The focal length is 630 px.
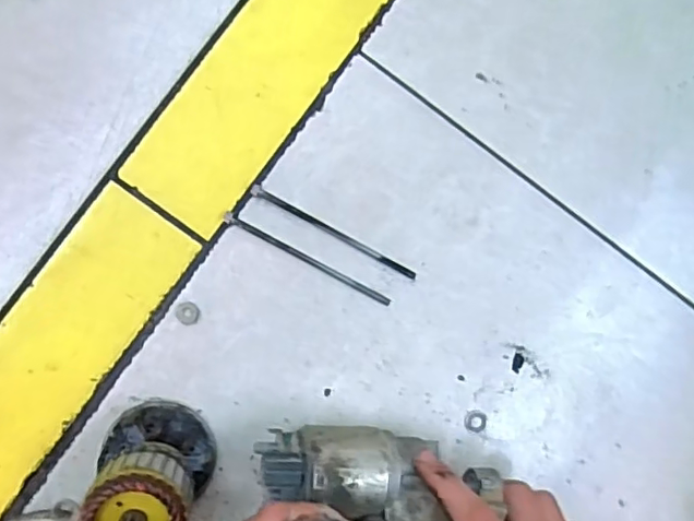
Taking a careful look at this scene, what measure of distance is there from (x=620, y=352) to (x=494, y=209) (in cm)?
13.2

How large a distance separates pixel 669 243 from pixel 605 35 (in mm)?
150

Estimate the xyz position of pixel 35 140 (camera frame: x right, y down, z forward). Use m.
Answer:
(-0.198, -0.076, 0.395)

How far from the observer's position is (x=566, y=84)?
42.7 cm

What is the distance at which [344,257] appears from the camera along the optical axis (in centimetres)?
41.1

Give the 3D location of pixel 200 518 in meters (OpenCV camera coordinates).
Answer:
(-0.094, 0.166, 0.402)

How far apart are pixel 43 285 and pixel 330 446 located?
208 mm

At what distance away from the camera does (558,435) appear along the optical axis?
0.423 m

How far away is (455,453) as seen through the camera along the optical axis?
16.46 inches

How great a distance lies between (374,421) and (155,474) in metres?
0.153

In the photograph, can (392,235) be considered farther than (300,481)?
Yes

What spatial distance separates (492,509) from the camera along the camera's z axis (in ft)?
1.140

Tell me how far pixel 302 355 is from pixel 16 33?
0.899ft

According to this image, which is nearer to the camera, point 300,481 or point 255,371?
point 300,481

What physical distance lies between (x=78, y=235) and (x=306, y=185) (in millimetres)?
149

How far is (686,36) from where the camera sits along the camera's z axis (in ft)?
1.431

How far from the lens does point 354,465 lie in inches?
14.05

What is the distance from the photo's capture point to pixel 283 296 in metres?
0.408

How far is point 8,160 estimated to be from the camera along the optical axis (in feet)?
1.291

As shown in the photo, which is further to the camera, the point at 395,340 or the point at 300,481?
the point at 395,340

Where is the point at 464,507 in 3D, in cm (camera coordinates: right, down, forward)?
(6.3, 13.2, 33.6)
